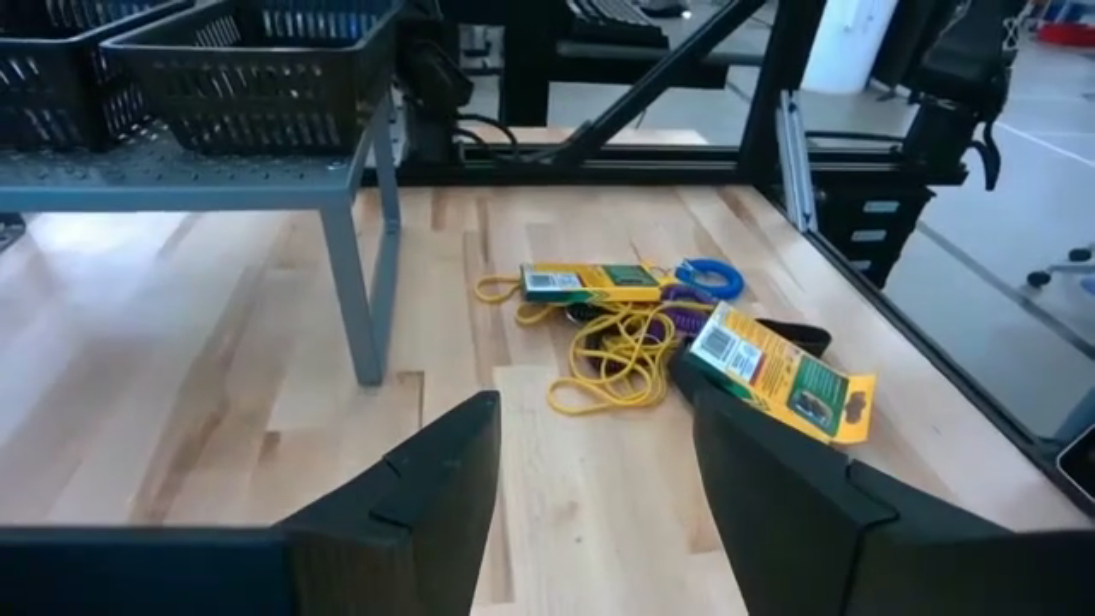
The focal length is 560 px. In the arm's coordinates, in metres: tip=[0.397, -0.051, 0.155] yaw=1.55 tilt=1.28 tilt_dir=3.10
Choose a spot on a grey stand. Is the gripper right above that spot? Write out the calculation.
Grey stand: at (146, 177)
Going straight down, the gripper lands: below the picture
Gap right in the picture ≈ -0.199 m
Gap up in the picture ≈ 0.167 m
Picture right, in the arm's axes = (cos(yaw), sin(yaw)) = (cos(1.55), sin(1.55)) = (0.021, 1.000)
Picture up, in the arm's axes = (-sin(yaw), cos(yaw)) = (-1.000, 0.021)
Move = gap right * picture right + gap up * picture up = -0.199 * (0.021, 1.000) + 0.167 * (-1.000, 0.021) = (-0.171, -0.195) m
Goal = tip + move = (0.397, -0.051) + (-0.171, -0.195) = (0.226, -0.246) m
Distance to move = sqrt((-0.171)^2 + (-0.195)^2) = 0.259 m
Lined up (within 0.02 m)? 0.259 >= 0.02, so no
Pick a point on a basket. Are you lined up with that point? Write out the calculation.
Basket: at (74, 108)
Going straight down, the gripper lands: below the picture
Gap right in the picture ≈ -0.231 m
Gap up in the picture ≈ 0.183 m
Picture right, in the arm's axes = (cos(yaw), sin(yaw)) = (cos(1.55), sin(1.55)) = (0.021, 1.000)
Picture up, in the arm's axes = (-sin(yaw), cos(yaw)) = (-1.000, 0.021)
Move = gap right * picture right + gap up * picture up = -0.231 * (0.021, 1.000) + 0.183 * (-1.000, 0.021) = (-0.188, -0.227) m
Goal = tip + move = (0.397, -0.051) + (-0.188, -0.227) = (0.209, -0.278) m
Distance to move = sqrt((-0.188)^2 + (-0.227)^2) = 0.295 m
Lined up (within 0.02 m)? 0.295 >= 0.02, so no
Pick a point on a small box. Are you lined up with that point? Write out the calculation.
Small box: at (818, 399)
Going straight down, the gripper lands: below the picture
Gap right in the picture ≈ 0.164 m
Gap up in the picture ≈ 0.164 m
Picture right, in the arm's axes = (cos(yaw), sin(yaw)) = (cos(1.55), sin(1.55)) = (0.021, 1.000)
Picture up, in the arm's axes = (-sin(yaw), cos(yaw)) = (-1.000, 0.021)
Move = gap right * picture right + gap up * picture up = 0.164 * (0.021, 1.000) + 0.164 * (-1.000, 0.021) = (-0.161, 0.167) m
Goal = tip + move = (0.397, -0.051) + (-0.161, 0.167) = (0.236, 0.116) m
Distance to move = sqrt((-0.161)^2 + 0.167^2) = 0.232 m
Lined up (within 0.02 m)? 0.232 >= 0.02, so no
